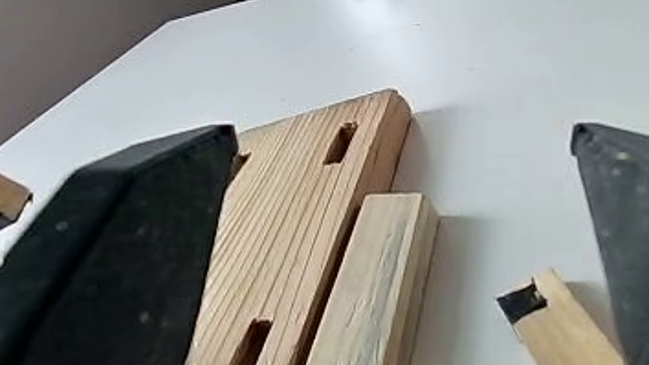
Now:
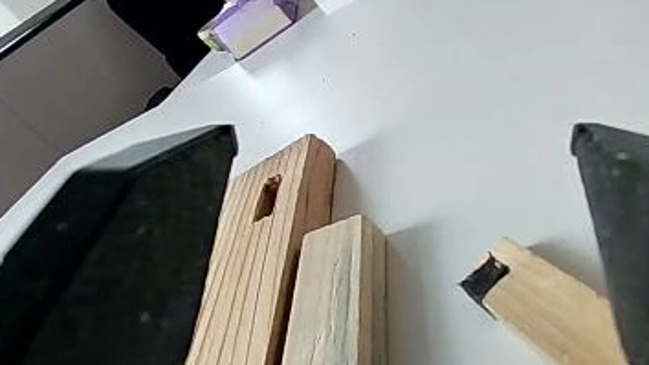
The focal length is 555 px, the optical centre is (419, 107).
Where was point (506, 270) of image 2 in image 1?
[544, 303]
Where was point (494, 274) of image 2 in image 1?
[531, 303]
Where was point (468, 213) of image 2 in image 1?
[524, 225]
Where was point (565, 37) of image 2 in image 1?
out of view
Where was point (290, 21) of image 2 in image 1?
out of view
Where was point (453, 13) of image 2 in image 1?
out of view
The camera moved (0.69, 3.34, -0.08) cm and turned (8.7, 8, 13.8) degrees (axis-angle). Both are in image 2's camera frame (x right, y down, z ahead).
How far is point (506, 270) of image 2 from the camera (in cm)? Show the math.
Same point in image 1: (544, 303)
Lens distortion: small
Without the rotation = (544, 303) rotated by (-8.7, -8, -13.8) degrees = (525, 368)
Disparity in y = 368 - 270 = 98 px
Pixels from centre = 368 - 107 = 261 px
Depth = (focal length * move down - pixels from centre * move ahead) / disparity = (555 * 3.34 - 261 * (-0.08)) / 98 = (1853.7 - (-20.88)) / 98 = 1874.58 / 98 = 19.1 cm
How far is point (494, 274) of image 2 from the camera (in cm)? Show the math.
Same point in image 1: (531, 303)
Lens distortion: small
Without the rotation = (531, 303) rotated by (-8.7, -8, -13.8) degrees = (512, 372)
Disparity in y = 372 - 274 = 98 px
Pixels from centre = 372 - 107 = 265 px
Depth = (focal length * move down - pixels from centre * move ahead) / disparity = (555 * 3.34 - 265 * (-0.08)) / 98 = (1853.7 - (-21.2)) / 98 = 1874.9 / 98 = 19.1 cm
